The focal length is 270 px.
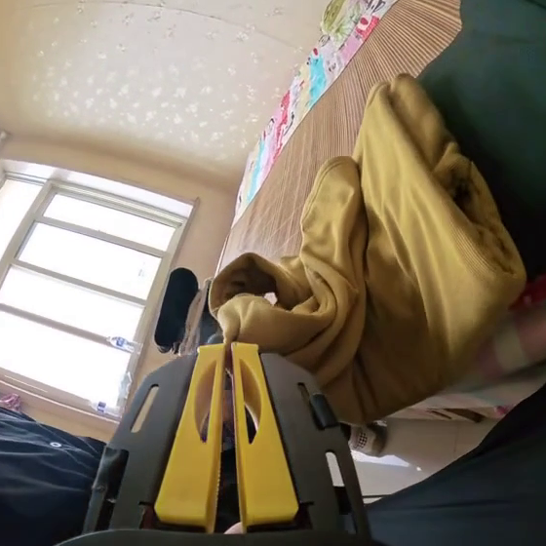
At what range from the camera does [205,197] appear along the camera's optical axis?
8.122ft

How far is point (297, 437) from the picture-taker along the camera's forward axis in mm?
69

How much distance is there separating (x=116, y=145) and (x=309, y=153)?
223.4 centimetres

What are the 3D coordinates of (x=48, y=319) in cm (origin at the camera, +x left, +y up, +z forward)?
(184.9, -26.9, 175.3)

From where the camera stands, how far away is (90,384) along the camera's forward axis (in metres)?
1.665

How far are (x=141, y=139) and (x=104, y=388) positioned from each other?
2.135 metres

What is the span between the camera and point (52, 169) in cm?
206.5

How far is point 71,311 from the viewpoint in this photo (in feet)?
6.106

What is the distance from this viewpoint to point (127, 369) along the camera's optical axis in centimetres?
177.0

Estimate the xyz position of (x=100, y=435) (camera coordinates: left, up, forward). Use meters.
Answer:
(1.240, -1.117, 1.453)

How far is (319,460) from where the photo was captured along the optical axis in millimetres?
62

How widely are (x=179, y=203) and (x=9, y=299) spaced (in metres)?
1.788

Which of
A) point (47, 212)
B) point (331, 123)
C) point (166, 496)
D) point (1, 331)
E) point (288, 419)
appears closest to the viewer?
point (166, 496)

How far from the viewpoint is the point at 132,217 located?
2420mm

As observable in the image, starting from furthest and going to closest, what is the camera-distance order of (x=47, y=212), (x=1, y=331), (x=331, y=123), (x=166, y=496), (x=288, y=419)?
(x=47, y=212)
(x=1, y=331)
(x=331, y=123)
(x=288, y=419)
(x=166, y=496)

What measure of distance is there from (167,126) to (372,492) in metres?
2.711

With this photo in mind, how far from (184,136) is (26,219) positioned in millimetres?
1706

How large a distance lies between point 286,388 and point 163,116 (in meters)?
2.418

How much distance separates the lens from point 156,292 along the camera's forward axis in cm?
211.0

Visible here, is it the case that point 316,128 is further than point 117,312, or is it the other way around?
point 117,312

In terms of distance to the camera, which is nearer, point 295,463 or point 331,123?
point 295,463

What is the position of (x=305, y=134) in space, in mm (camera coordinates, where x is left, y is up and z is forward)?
(-125, 491, 937)

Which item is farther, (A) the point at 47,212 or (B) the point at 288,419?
(A) the point at 47,212
